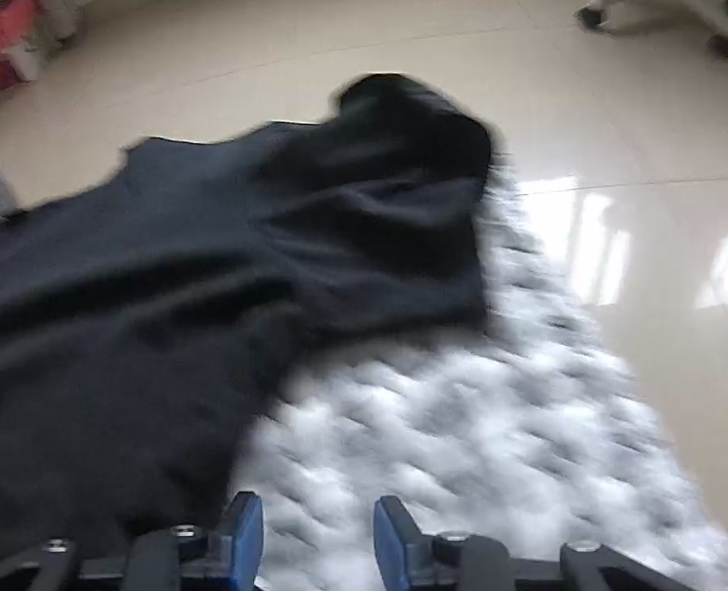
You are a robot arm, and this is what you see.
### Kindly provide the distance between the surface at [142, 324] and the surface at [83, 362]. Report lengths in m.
0.035m

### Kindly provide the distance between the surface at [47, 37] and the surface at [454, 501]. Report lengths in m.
2.199m

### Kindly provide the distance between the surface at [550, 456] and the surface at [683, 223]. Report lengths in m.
0.803m

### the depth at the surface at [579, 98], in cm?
110.8cm

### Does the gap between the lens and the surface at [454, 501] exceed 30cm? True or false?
False

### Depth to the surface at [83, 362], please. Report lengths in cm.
26.8cm

